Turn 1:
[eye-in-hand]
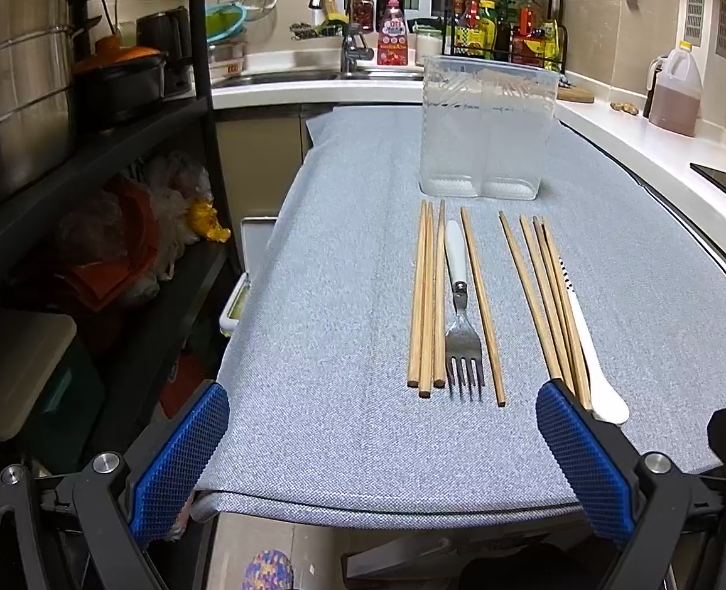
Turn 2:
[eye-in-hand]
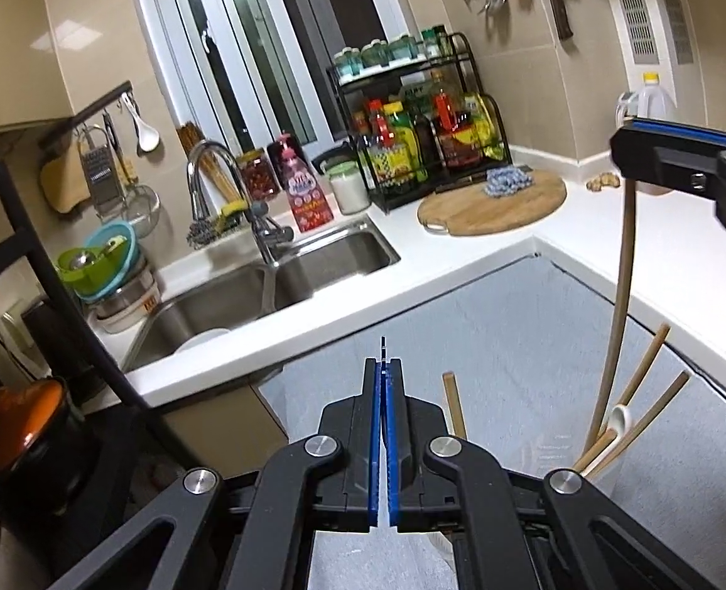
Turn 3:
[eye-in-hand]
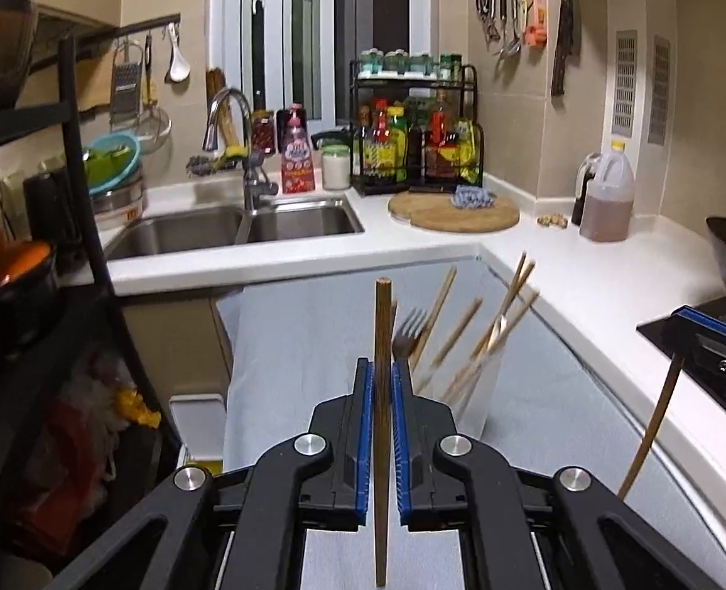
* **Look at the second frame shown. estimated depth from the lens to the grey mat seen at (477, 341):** 546mm
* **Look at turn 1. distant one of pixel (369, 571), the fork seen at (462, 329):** pixel (369, 571)
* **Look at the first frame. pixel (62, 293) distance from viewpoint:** 502mm
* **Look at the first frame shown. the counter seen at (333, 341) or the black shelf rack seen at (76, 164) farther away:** the black shelf rack
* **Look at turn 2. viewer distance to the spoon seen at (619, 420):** 196mm
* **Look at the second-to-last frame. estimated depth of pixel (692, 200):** 537mm
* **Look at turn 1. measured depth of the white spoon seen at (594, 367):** 215mm
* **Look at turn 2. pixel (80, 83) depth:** 807mm
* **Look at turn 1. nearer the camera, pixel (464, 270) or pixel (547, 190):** pixel (464, 270)
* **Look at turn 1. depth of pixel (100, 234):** 594mm
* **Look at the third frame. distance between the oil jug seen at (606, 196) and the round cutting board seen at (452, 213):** 387mm
